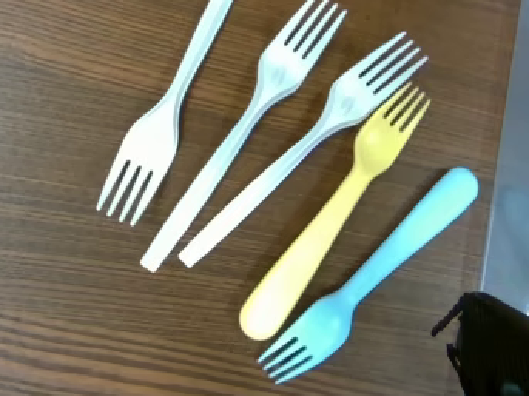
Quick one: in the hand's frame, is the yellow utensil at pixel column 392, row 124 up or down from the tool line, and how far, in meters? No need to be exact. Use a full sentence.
The up/down move of the end effector in its own frame that lines it up with the yellow utensil at pixel column 392, row 124 is 0.04 meters down.

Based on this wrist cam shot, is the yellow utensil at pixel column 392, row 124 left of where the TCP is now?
no

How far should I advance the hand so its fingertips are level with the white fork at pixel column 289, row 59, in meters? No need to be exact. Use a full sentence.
Along the gripper's pointing direction, the white fork at pixel column 289, row 59 lies ahead of the fingertips by 0.20 meters.

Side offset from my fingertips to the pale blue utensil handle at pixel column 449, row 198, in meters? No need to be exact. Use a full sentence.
The lateral move that lines the hand up with the pale blue utensil handle at pixel column 449, row 198 is 0.13 meters to the right.

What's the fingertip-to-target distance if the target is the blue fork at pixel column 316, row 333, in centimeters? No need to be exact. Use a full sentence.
Distance from the claw tips to the blue fork at pixel column 316, row 333 is estimated at 17 centimeters.

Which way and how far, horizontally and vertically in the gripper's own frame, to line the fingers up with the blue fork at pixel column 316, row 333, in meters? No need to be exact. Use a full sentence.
To line the gripper up with the blue fork at pixel column 316, row 333 in its own frame, it should move 0.05 meters to the right and 0.12 meters down.

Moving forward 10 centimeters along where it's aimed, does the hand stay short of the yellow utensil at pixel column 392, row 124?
yes

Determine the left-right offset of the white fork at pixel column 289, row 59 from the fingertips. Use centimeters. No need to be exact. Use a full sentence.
In the left-right direction, the white fork at pixel column 289, row 59 is displaced from the claw by 4 centimeters to the right.

